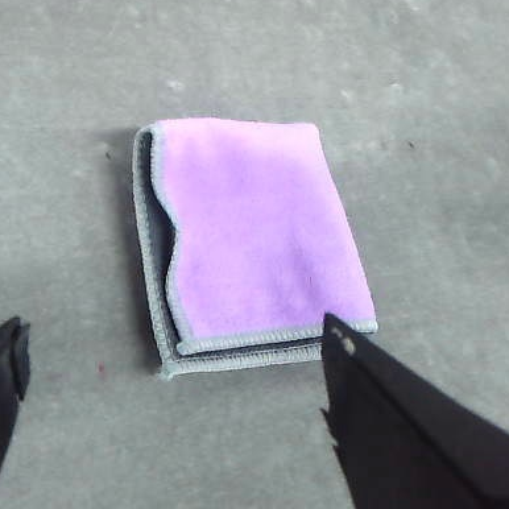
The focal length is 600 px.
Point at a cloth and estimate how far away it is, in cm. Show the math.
Pixel: (249, 248)
Endpoints: (234, 120), (270, 362)
Apparent size = √((270 − 234)² + (362 − 120)²) = 245 px
True size ≈ 12.6 cm
Depth = focal length × true size / apparent size = 600 × 12.6 / 245 = 30.9 cm
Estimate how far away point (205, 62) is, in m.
0.38
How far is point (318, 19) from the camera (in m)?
0.44
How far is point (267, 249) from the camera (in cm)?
32.5
